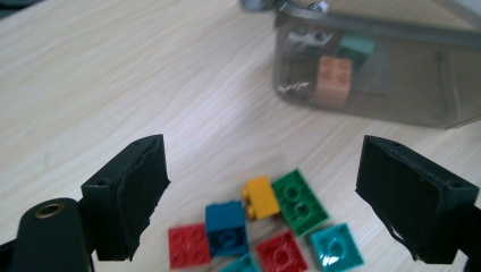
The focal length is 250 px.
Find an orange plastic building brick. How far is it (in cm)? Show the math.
Position in the image: (262, 207)
Endpoints: (252, 179), (265, 216)
Apparent span = √((265 - 252)² + (216 - 179)²) = 39 px
Physical span ≈ 3.1 cm
Distance = focal length · physical span / apparent span = 250 · 3.1 / 39 = 19.9 cm
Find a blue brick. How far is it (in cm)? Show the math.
Position in the image: (339, 257)
Endpoints: (315, 256), (354, 243)
Apparent span = √((354 - 315)² + (256 - 243)²) = 41 px
Physical span ≈ 3.3 cm
Distance = focal length · physical span / apparent span = 250 · 3.3 / 41 = 20.1 cm
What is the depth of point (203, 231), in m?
0.198
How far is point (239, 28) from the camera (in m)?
0.304
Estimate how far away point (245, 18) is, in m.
0.311
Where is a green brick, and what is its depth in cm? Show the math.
Position in the image: (304, 213)
Endpoints: (280, 178), (313, 228)
Apparent span = √((313 - 280)² + (228 - 178)²) = 60 px
Physical span ≈ 4.8 cm
Distance = focal length · physical span / apparent span = 250 · 4.8 / 60 = 20.0 cm
